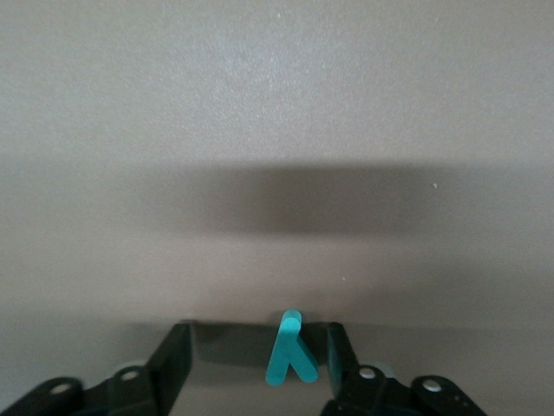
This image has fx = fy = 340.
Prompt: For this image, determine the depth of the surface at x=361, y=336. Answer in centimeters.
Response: The depth is 15.1 centimeters.

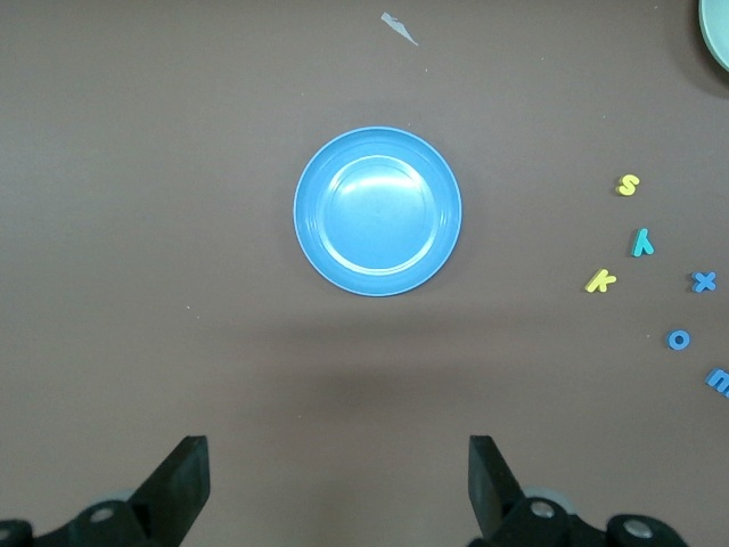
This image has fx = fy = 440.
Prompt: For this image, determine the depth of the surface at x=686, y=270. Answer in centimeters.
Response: The depth is 53.6 centimeters.

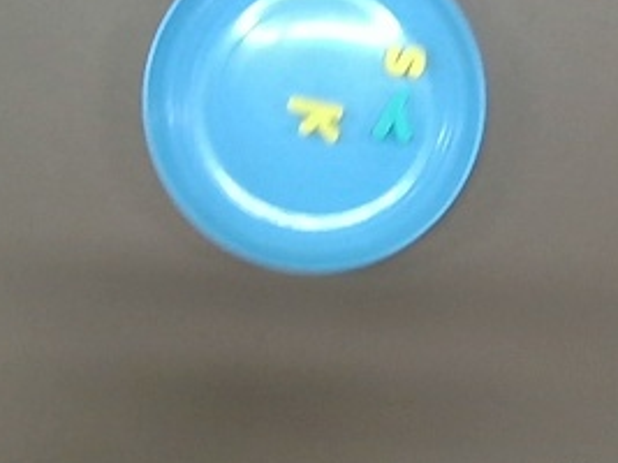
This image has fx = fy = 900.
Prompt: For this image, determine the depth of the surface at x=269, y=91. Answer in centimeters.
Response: The depth is 52.9 centimeters.

